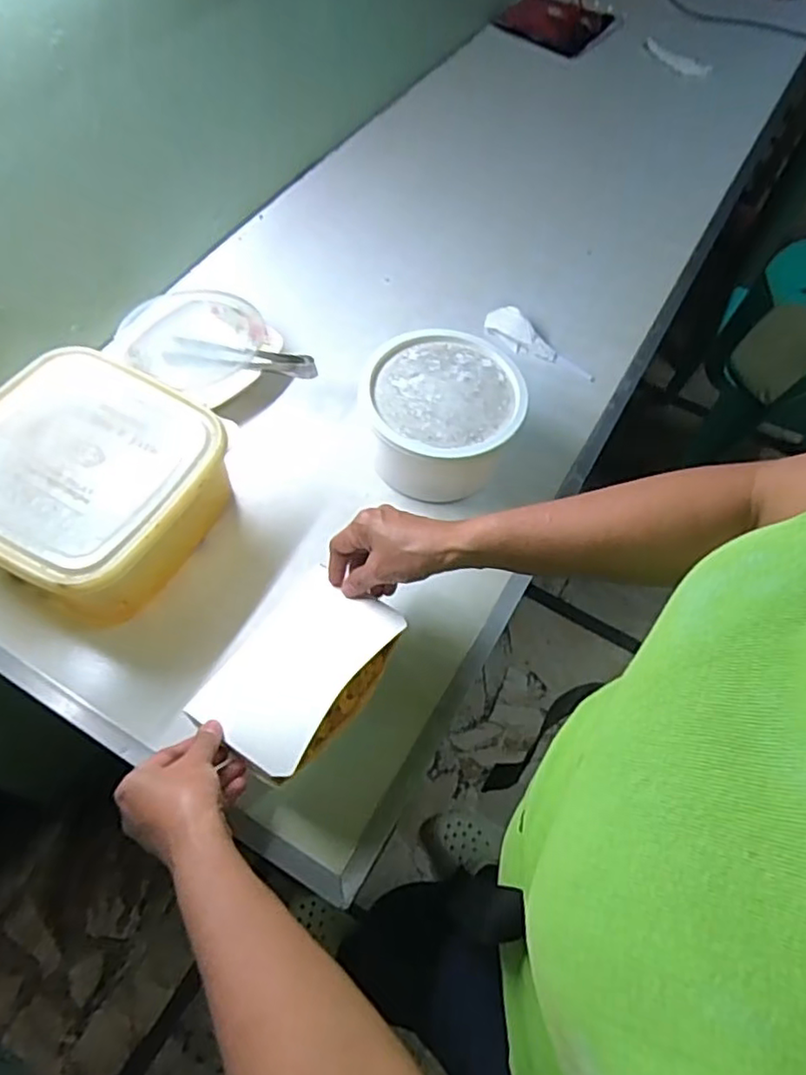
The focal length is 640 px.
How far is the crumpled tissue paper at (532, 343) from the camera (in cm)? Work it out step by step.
Endpoints: (494, 310), (590, 382)
Physical size ≈ 14.9 cm
Size in pixels = sqrt((590 - 494)^2 + (382 - 310)^2) = 120 px
Distance = focal length * physical size / size in pixels = 640 * 14.9 / 120 = 79.5 cm
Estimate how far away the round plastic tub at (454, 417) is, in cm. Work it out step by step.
Endpoints: (442, 329), (442, 504)
Physical size ≈ 18.5 cm
Size in pixels = 504 - 329 = 175 px
Distance = focal length * physical size / size in pixels = 640 * 18.5 / 175 = 67.7 cm
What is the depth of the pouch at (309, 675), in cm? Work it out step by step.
Endpoints: (387, 605), (248, 766)
Physical size ≈ 18.6 cm
Size in pixels = sqrt((387 - 248)^2 + (766 - 605)^2) = 213 px
Distance = focal length * physical size / size in pixels = 640 * 18.6 / 213 = 55.9 cm
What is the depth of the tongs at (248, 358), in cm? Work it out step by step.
Endpoints: (164, 351), (317, 370)
Physical size ≈ 17.6 cm
Size in pixels = sqrt((317 - 164)^2 + (370 - 351)^2) = 154 px
Distance = focal length * physical size / size in pixels = 640 * 17.6 / 154 = 73.1 cm
